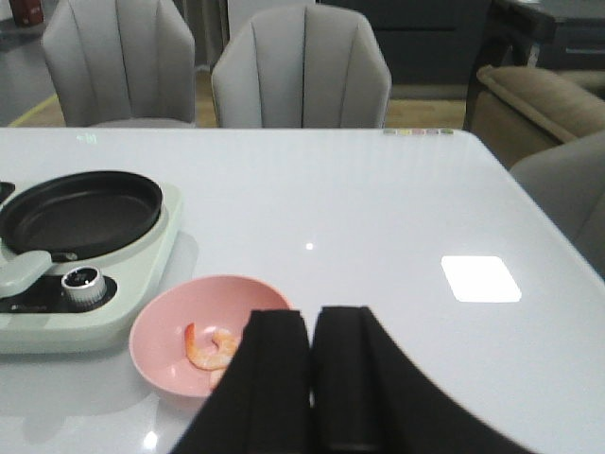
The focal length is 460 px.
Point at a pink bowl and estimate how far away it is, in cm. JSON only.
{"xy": [215, 302], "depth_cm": 42.7}
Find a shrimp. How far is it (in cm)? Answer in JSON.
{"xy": [204, 359], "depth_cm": 40.2}
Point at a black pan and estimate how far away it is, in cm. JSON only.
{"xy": [78, 217], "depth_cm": 52.2}
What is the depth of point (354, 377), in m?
0.088
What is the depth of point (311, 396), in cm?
8.9
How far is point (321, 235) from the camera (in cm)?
59.5
